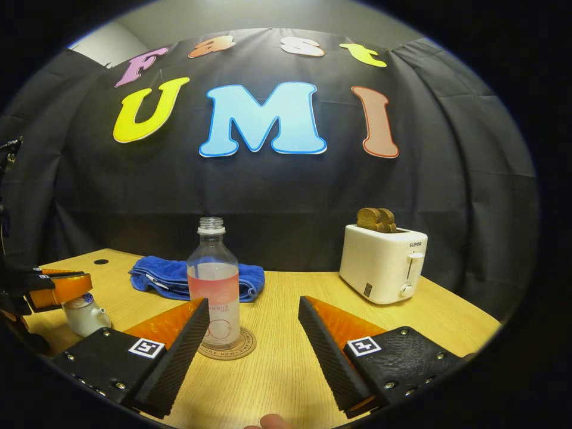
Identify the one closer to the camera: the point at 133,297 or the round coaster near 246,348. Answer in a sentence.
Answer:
The round coaster near 246,348 is in front.
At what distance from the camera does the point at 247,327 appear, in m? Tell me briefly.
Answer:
Roughly 0.256 m from the viewpoint.
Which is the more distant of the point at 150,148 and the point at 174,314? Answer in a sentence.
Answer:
The point at 150,148 is the more distant one.
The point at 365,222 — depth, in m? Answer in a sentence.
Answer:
The depth is 0.419 m.
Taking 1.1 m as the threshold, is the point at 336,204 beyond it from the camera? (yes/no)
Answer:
No
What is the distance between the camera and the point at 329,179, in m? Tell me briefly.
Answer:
0.521 m or so.
